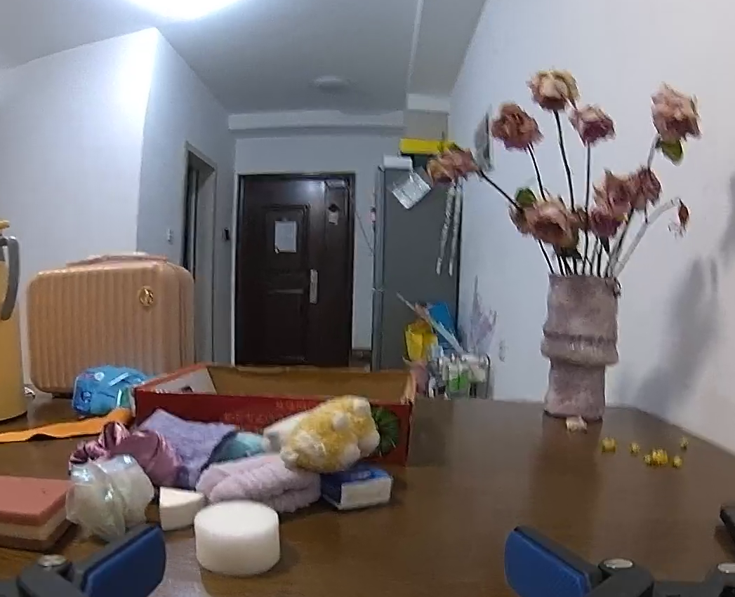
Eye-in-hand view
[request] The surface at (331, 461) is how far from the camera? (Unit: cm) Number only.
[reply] 41.0
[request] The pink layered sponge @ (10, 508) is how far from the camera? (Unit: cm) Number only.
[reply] 29.3
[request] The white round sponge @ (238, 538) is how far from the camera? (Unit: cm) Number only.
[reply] 30.0
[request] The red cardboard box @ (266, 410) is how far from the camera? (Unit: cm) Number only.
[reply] 54.9
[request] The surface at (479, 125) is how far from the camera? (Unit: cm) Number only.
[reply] 269.3
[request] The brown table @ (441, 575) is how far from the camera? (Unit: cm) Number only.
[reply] 31.3
